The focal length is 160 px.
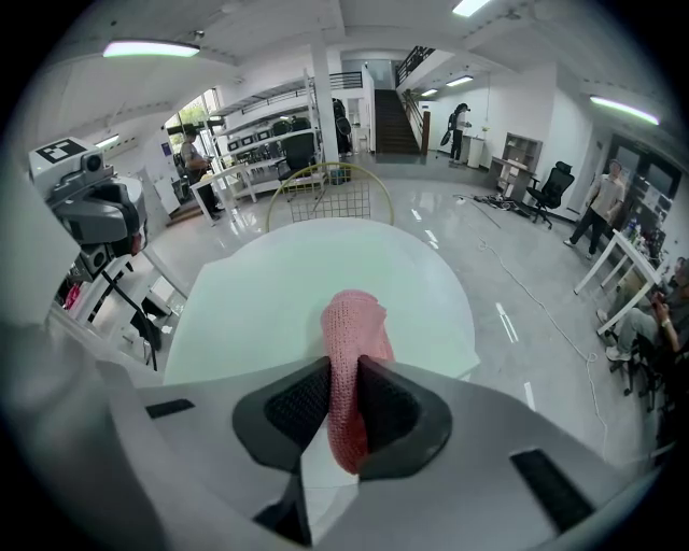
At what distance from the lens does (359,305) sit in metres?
0.117

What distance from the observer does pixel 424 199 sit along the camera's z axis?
2.099m

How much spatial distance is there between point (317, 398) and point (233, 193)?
383.7 centimetres

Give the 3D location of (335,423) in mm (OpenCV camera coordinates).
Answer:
(-7, 100, 89)

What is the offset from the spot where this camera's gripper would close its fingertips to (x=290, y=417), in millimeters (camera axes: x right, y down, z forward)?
(-19, 13, -46)

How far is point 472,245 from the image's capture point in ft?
4.407

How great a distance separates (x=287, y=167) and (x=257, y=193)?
1.123 m

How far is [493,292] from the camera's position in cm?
96.9

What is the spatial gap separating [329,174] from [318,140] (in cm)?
64.5

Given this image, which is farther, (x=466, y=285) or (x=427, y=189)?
(x=427, y=189)

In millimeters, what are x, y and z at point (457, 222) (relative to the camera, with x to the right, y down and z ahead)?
(1314, -654, 1645)

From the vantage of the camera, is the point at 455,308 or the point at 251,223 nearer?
the point at 455,308

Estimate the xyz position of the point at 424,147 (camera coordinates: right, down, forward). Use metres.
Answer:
(2.223, -3.650, 3.584)

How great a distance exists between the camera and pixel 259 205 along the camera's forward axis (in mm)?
2485

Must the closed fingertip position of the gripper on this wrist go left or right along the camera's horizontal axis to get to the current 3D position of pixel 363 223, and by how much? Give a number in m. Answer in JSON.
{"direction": "right", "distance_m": 0.050}

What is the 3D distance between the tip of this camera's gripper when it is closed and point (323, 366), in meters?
0.014

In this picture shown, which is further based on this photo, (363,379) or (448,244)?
(448,244)

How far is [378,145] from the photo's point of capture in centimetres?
374.2

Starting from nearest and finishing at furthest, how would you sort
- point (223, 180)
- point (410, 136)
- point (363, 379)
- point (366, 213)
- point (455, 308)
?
point (363, 379) < point (455, 308) < point (366, 213) < point (223, 180) < point (410, 136)

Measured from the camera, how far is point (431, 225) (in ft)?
5.326

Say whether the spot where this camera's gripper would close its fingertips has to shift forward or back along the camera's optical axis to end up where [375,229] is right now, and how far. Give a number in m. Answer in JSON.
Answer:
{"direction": "forward", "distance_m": 0.251}

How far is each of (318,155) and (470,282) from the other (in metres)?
2.741

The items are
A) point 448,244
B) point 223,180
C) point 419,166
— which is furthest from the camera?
point 419,166

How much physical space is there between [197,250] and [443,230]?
10.305 feet

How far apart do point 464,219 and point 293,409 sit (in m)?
2.353

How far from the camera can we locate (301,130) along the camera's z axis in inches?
75.51

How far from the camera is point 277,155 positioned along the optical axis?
246.9 cm
